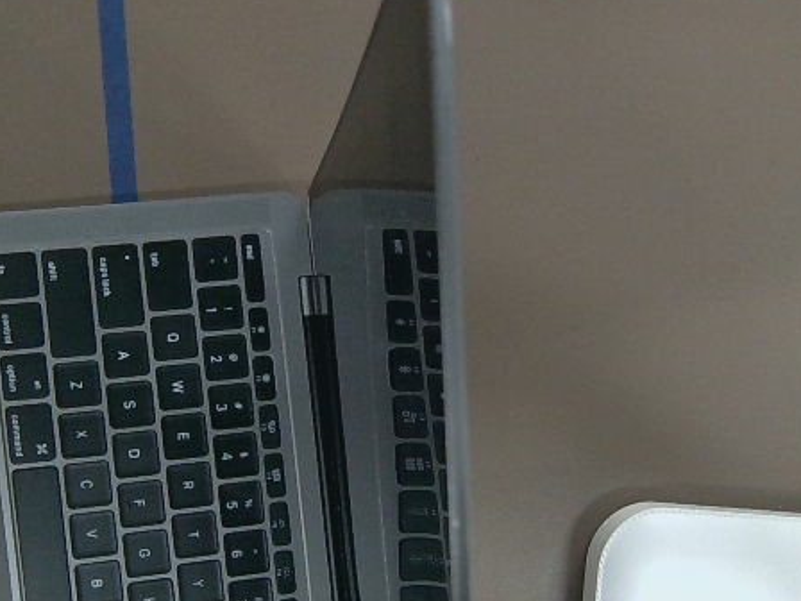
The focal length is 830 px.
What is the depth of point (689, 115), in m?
0.357
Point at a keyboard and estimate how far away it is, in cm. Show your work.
Pixel: (138, 362)
Edges: (18, 542), (290, 515)
Apparent size = sqrt((290 - 18)**2 + (542 - 515)**2) = 273 px
Real size ~ 10.3 cm
Depth = focal length * real size / apparent size = 830 * 10.3 / 273 = 31.3 cm
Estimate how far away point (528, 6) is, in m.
0.347
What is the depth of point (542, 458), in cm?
34.8
